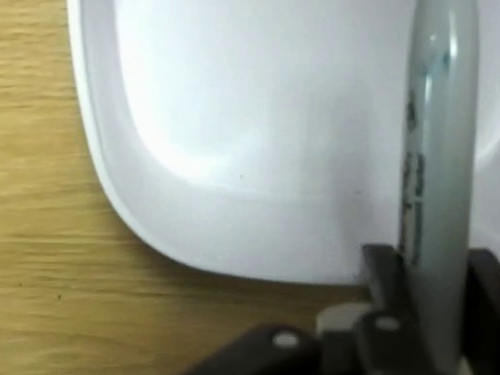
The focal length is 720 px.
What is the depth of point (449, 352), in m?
0.157
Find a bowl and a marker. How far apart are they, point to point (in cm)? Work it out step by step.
Bowl: at (279, 239), depth ≈ 28.1 cm
Marker: at (440, 110), depth ≈ 14.8 cm
Gap across the image ≈ 4.5 cm
Depth gap = 28.1 - 14.8 = 13.3 cm
Total distance = √(gap across the image² + depth gap²) = √(4.5² + 13.3²) = 14.0 cm
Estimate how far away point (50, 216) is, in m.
0.288
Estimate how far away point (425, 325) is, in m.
0.155
